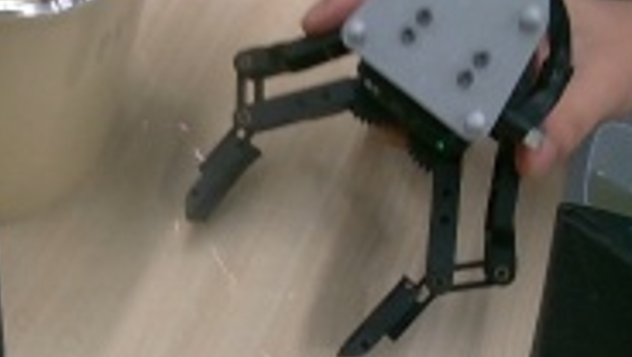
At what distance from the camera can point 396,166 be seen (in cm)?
37.5

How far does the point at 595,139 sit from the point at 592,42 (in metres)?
0.685

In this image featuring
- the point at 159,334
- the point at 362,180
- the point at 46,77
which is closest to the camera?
the point at 46,77

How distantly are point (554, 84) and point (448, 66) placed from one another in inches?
2.34

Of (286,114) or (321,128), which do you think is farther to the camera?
(321,128)

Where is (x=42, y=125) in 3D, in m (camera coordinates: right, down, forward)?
(-0.093, -0.018, 0.242)

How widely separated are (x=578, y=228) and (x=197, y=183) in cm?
21.9

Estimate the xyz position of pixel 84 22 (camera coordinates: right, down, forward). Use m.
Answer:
(-0.066, -0.045, 0.207)

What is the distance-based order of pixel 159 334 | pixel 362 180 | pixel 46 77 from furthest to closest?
pixel 362 180 → pixel 159 334 → pixel 46 77

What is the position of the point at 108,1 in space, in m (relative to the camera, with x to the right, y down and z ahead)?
(-0.060, -0.051, 0.209)

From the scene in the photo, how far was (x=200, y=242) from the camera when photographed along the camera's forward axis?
1.025ft

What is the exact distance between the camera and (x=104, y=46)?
0.234m

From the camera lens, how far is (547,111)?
0.279 meters

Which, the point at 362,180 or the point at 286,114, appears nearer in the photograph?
the point at 286,114

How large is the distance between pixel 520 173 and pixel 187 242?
13.3cm

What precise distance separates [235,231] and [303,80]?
0.097 metres

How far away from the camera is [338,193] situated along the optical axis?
0.353 metres

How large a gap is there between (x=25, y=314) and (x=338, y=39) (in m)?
0.157

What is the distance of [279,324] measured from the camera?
11.98 inches

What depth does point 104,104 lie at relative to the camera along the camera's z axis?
0.272 meters

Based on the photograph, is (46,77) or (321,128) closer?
(46,77)

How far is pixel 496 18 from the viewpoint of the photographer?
0.234 meters

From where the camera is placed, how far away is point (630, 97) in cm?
32.4
